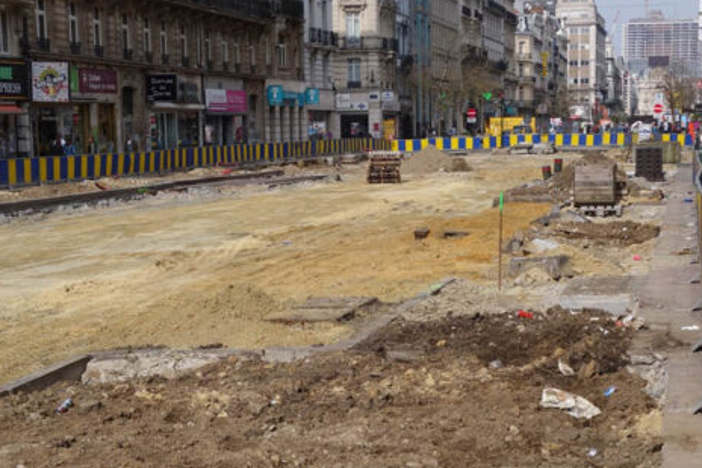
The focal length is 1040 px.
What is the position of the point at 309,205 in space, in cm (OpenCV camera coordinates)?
(-116, -80, 2882)

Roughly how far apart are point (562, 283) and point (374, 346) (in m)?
4.18

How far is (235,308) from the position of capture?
482 inches

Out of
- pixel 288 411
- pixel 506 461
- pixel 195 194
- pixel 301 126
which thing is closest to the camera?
pixel 506 461

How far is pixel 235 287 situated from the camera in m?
13.7

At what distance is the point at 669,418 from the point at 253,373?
348cm

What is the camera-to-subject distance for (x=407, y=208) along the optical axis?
27427 millimetres

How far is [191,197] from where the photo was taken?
31.7m

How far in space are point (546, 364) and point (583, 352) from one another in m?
0.36

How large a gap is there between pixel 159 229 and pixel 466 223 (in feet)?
21.9

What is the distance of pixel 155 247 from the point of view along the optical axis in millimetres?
19469

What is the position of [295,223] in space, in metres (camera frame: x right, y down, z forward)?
(-1.27, -0.25, 23.77)

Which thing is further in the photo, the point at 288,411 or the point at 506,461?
the point at 288,411

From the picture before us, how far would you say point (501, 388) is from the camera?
26.5 feet

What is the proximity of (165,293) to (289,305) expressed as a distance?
229 cm

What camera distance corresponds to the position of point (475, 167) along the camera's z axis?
48.0m

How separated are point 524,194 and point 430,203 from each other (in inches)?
102

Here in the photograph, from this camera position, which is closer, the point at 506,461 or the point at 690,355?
the point at 506,461

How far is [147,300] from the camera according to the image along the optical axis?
44.0 feet

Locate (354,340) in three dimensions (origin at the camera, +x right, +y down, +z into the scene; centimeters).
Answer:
(3, 98, 975)

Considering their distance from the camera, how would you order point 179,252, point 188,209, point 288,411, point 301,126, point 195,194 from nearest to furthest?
point 288,411
point 179,252
point 188,209
point 195,194
point 301,126

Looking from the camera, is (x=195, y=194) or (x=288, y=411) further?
(x=195, y=194)

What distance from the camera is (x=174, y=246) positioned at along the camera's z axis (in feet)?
64.5
